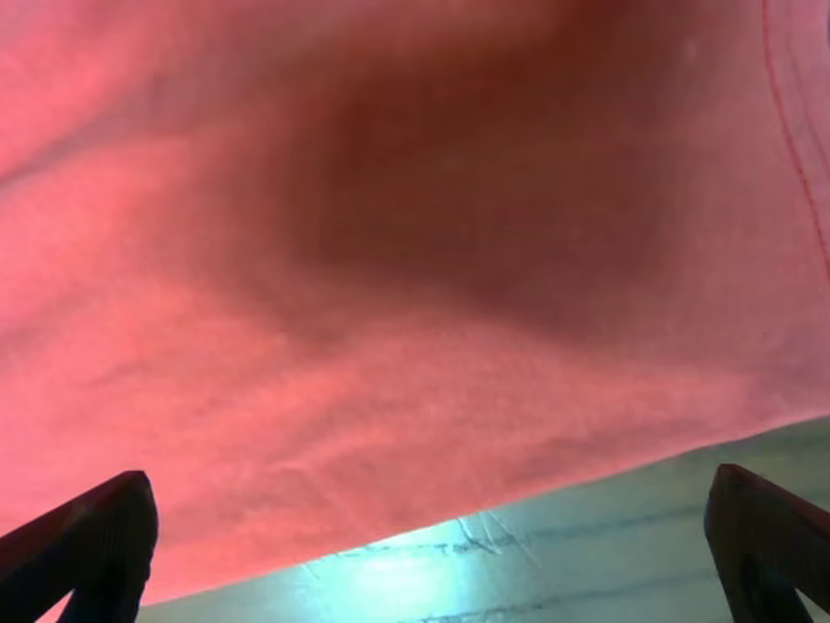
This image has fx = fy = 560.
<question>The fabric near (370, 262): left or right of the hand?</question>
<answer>left</answer>
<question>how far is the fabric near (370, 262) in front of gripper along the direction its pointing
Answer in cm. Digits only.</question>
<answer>7.4</answer>
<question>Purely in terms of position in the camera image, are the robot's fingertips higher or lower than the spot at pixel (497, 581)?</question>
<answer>higher</answer>
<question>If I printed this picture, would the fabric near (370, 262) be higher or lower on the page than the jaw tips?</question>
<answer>higher</answer>
